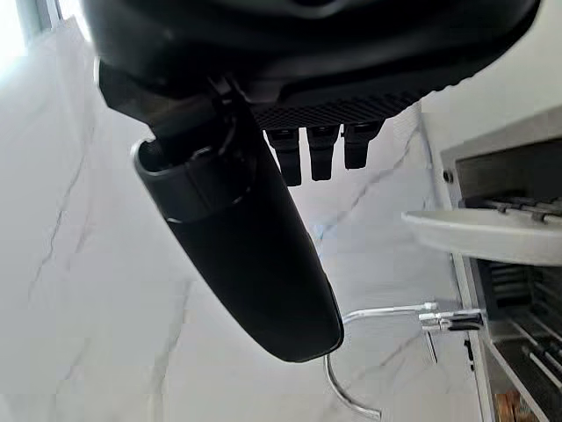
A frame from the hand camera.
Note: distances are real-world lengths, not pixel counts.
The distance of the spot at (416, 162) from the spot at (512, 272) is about twenty-six centimetres.
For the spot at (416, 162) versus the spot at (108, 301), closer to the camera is the spot at (416, 162).
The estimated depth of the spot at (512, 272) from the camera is thirty-nine centimetres.
